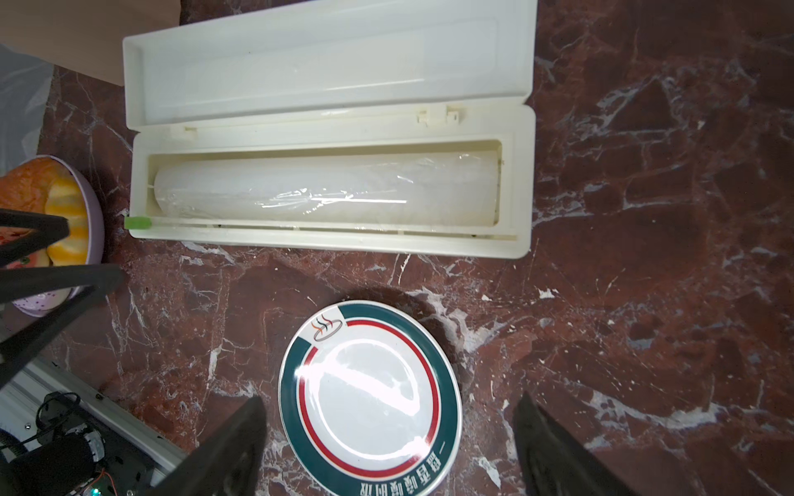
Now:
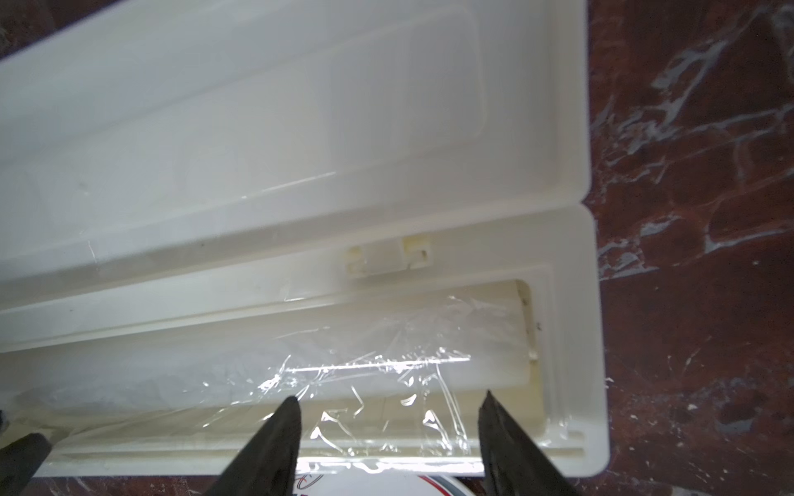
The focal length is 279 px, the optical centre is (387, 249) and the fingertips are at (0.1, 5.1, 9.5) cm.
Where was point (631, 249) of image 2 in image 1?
[577, 199]
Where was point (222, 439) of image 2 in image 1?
[312, 220]
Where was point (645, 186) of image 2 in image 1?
[589, 161]
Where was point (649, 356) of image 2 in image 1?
[584, 276]
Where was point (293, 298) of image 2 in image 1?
[384, 138]
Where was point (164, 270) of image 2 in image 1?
[322, 114]
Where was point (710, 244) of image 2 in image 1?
[626, 204]
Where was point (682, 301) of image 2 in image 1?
[607, 240]
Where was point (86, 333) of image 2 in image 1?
[259, 147]
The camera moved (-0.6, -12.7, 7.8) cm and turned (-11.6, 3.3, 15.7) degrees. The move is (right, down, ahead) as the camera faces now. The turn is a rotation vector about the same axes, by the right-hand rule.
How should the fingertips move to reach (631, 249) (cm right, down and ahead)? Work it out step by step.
Same point in image 1: (577, 199)
Lens distortion: small
Without the rotation = (577, 199) rotated by (11.6, -3.3, -15.7) degrees = (539, 90)
Parallax in y = 90 - 249 = -159 px
Pixels from centre = 90 - 249 = -159 px
Depth = (focal length × move down - pixels from centre × move ahead) / parallax = (279 × (-12.7) - (-159) × 7.8) / (-159) = (-3543.3 - (-1240.2)) / (-159) = -2303.1 / (-159) = 14.5 cm
Right of the camera = (x - centre x) × depth / focal length = (631 - 387) × 14.5 / 279 = 12.7 cm
Down from the camera = (y - centre y) × depth / focal length = (249 - 249) × 14.5 / 279 = 0.0 cm
From the fingertips = (right, down, depth) - fingertips = (12.7, 0.0, 14.5) - (0.1, 5.1, 9.5) = (12.6, -5.1, 5.0) cm
Between the fingers? no
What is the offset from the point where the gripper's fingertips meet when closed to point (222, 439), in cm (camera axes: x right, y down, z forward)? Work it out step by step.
Same point in image 1: (312, 220)
Lens distortion: small
Without the rotation = (312, 220) rotated by (11.6, -3.3, -15.7) degrees = (278, 186)
Parallax in y = 186 - 439 = -253 px
Pixels from centre = 186 - 249 = -63 px
Depth = (focal length × move down - pixels from centre × move ahead) / parallax = (279 × (-12.7) - (-63) × 7.8) / (-253) = (-3543.3 - (-491.4)) / (-253) = -3051.9 / (-253) = 12.1 cm
Right of the camera ≈ -7.2 cm
Down from the camera ≈ 7.7 cm
From the fingertips = (right, down, depth) - fingertips = (-7.2, 7.7, 12.1) - (0.1, 5.1, 9.5) = (-7.3, 2.6, 2.6) cm
Between the fingers? no
